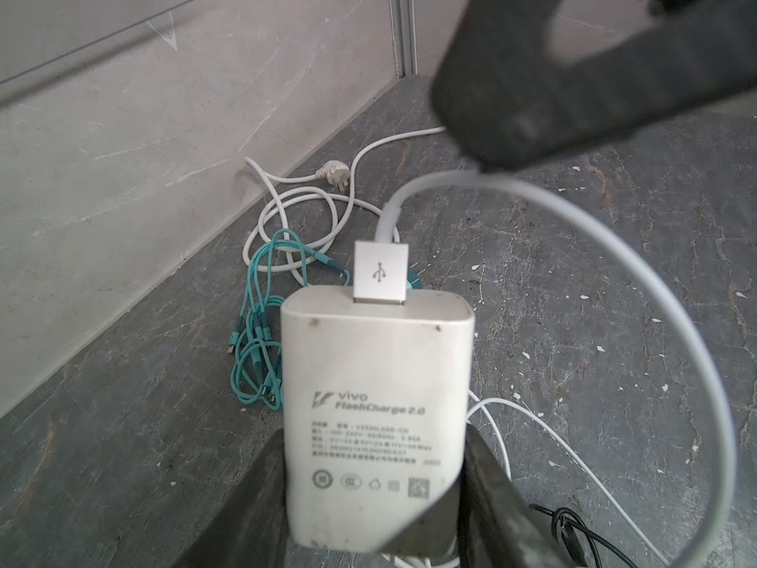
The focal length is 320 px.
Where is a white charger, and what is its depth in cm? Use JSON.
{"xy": [376, 359], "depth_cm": 7.3}
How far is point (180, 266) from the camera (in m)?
0.432
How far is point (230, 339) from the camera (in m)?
0.341
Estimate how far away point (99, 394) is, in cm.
33.3
